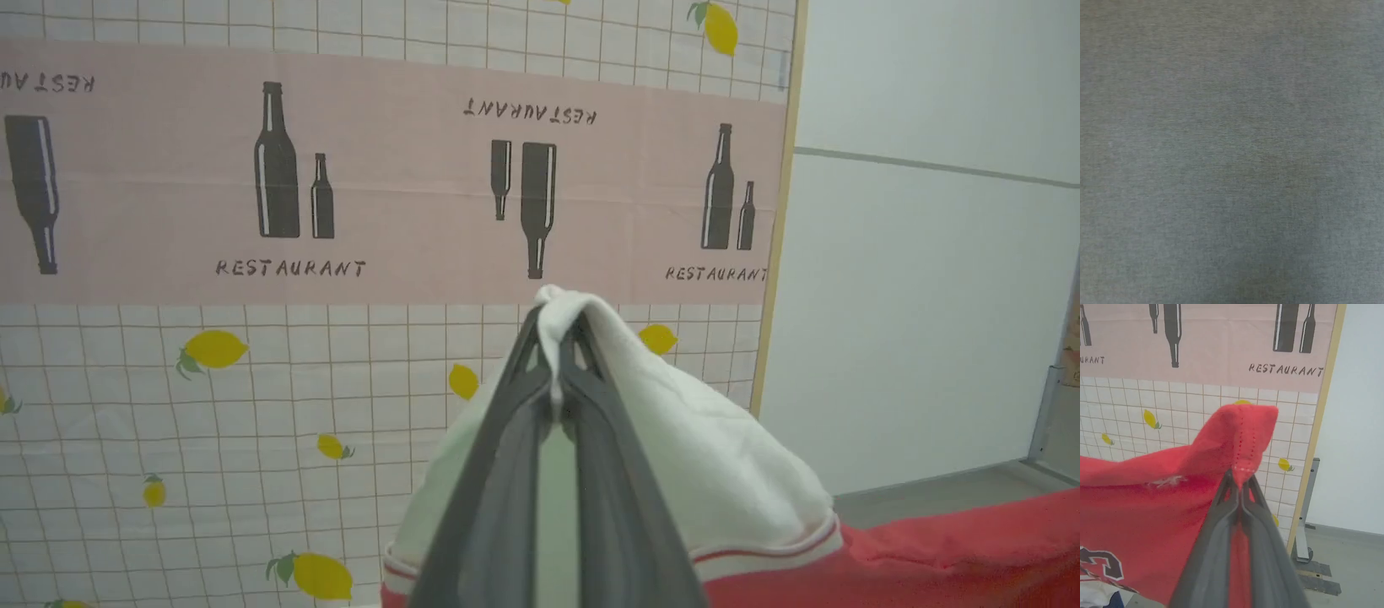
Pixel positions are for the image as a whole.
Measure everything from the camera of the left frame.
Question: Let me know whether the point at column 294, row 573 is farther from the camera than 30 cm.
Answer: Yes.

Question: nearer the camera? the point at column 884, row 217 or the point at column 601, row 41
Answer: The point at column 601, row 41.

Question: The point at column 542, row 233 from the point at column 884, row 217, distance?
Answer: About 74.5 cm.

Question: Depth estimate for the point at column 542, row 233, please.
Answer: About 51.4 cm.

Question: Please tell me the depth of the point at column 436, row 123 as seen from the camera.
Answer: About 47.0 cm.

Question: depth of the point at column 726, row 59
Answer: About 52.0 cm.

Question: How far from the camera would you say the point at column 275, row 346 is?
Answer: About 47.9 cm.

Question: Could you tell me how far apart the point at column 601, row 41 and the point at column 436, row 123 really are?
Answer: About 21.8 cm.

